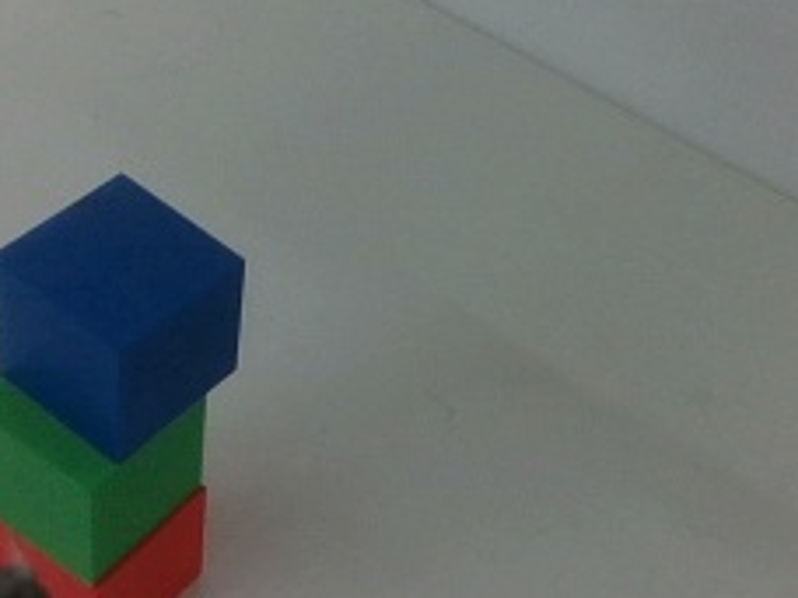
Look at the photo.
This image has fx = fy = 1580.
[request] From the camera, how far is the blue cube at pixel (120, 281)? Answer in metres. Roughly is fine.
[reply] 0.44
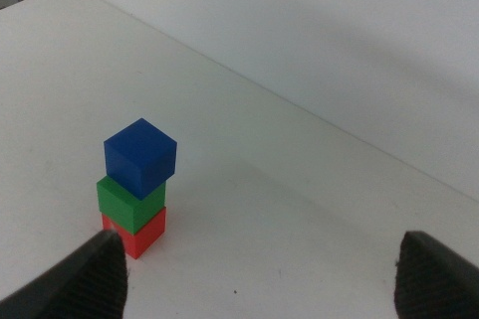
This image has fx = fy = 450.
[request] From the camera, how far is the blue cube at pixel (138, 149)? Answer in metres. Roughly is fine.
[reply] 0.44
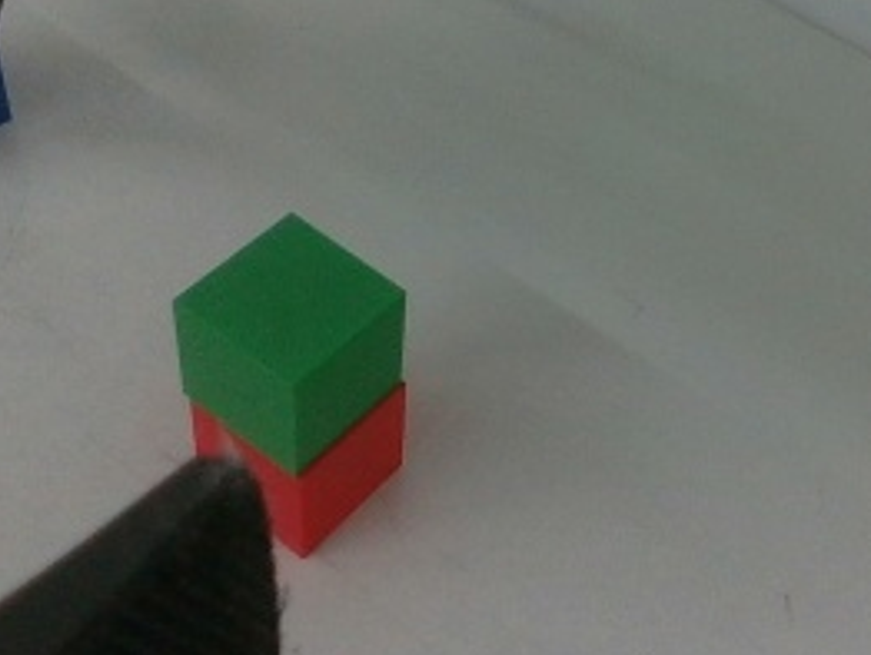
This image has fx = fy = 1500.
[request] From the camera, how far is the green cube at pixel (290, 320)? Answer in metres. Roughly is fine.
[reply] 0.46
